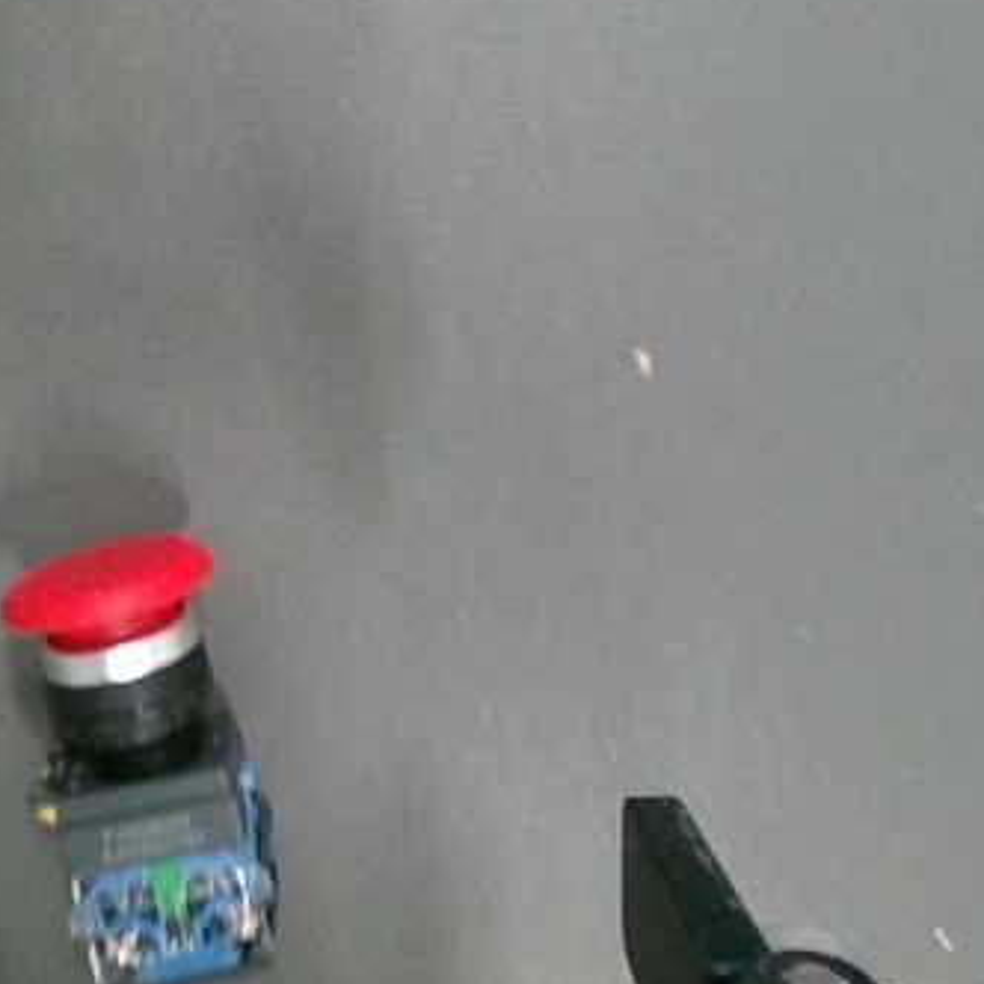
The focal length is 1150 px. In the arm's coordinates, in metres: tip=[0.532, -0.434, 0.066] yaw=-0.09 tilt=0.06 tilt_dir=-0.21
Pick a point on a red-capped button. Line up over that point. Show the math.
Red-capped button: pixel (137, 742)
Spot straight below the gripper: (294, 710)
Offset right in the image ≈ -0.028 m
Offset up in the image ≈ 0.005 m (measured in the arm's xy plane; from this camera angle, the point appears below the landing spot)
Image right, in the arm's axes = (cos(yaw), sin(yaw)) = (cos(-0.09), sin(-0.09)) = (0.996, -0.090)
Image up, in the arm's axes = (-sin(yaw), cos(yaw)) = (0.090, 0.996)
Move = offset right × image right + offset up × image up = -0.028 × (0.996, -0.090) + 0.005 × (0.090, 0.996) = (-0.027, 0.007) m
New position = tip + move = (0.532, -0.434) + (-0.027, 0.007) = (0.505, -0.427) m
Distance to move = √((-0.027)² + 0.007²) = 0.028 m
Already lined up (within 0.02 m)? 0.028 ≥ 0.02, so no
